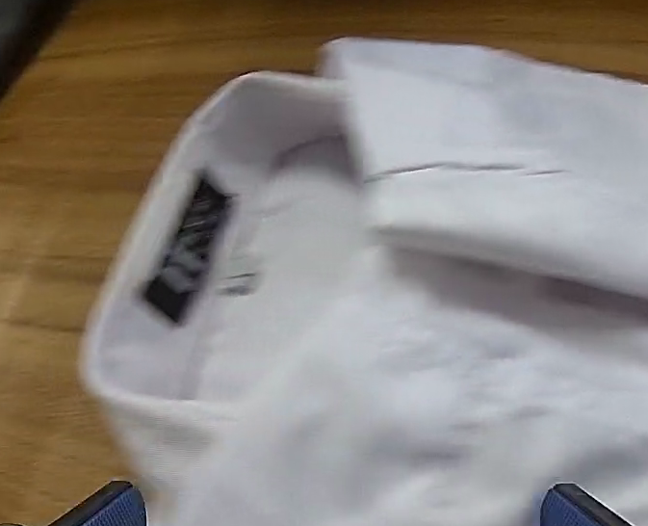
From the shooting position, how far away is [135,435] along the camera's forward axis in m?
0.19

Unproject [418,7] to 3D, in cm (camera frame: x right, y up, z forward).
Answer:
(4.5, 12.7, 34.1)

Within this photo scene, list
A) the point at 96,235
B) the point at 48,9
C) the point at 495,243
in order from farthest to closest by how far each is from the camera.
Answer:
the point at 48,9, the point at 96,235, the point at 495,243

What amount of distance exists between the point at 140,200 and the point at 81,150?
5.6cm

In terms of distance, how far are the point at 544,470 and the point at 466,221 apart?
6.9cm

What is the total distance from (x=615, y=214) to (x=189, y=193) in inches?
5.55

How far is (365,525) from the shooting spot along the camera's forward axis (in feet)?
0.54

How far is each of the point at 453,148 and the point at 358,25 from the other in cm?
15.4

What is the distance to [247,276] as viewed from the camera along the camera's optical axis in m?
0.24

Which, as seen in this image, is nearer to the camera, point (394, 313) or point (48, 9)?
point (394, 313)

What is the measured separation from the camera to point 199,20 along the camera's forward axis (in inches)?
14.68

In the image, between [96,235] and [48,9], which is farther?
[48,9]

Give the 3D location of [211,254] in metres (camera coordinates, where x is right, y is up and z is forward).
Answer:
(-0.038, 0.003, 0.244)

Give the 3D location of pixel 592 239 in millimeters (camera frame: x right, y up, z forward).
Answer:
(75, 7, 193)

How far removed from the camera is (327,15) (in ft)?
1.15

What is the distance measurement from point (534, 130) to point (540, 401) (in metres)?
0.10

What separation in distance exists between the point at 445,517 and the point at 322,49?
0.23 metres

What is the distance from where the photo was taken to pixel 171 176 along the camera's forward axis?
247mm

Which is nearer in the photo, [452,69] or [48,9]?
[452,69]

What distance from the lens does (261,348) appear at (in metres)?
0.22

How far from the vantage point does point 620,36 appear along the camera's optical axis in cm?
30.3

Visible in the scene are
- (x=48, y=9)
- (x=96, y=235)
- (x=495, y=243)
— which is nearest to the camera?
(x=495, y=243)

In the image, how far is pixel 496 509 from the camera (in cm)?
16.4
